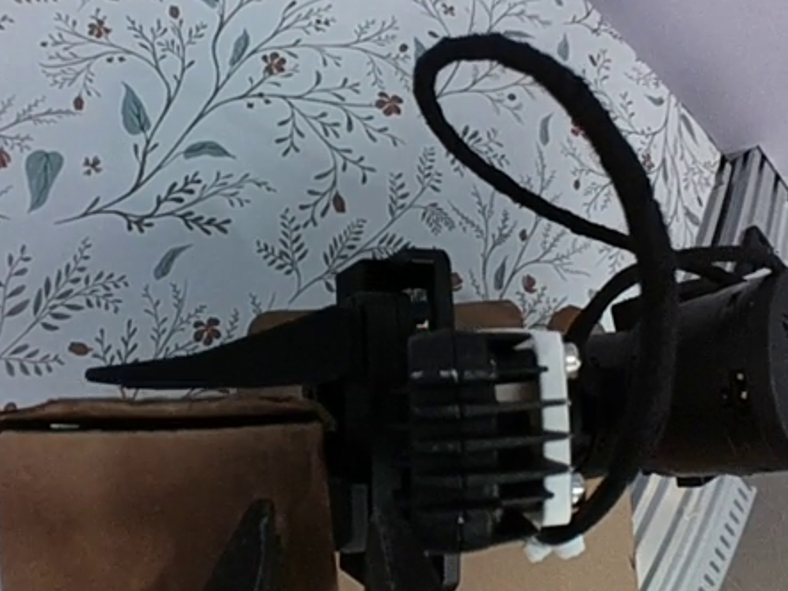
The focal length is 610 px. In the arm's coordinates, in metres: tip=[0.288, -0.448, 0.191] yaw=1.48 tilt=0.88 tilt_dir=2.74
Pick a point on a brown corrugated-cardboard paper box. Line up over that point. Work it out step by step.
Brown corrugated-cardboard paper box: pixel (121, 497)
Spot straight below the gripper: (315, 524)
Gap right in the picture ≈ -0.033 m
Gap up in the picture ≈ 0.003 m
Picture right, in the arm's axes = (cos(yaw), sin(yaw)) = (cos(1.48), sin(1.48)) = (0.091, 0.996)
Picture up, in the arm's axes = (-sin(yaw), cos(yaw)) = (-0.996, 0.091)
Move = gap right · picture right + gap up · picture up = -0.033 · (0.091, 0.996) + 0.003 · (-0.996, 0.091) = (-0.006, -0.033) m
New position = tip + move = (0.288, -0.448) + (-0.006, -0.033) = (0.282, -0.481) m
Distance to move = √((-0.006)² + (-0.033)²) = 0.034 m
Lined up already (within 0.02 m)? 0.034 ≥ 0.02, so no
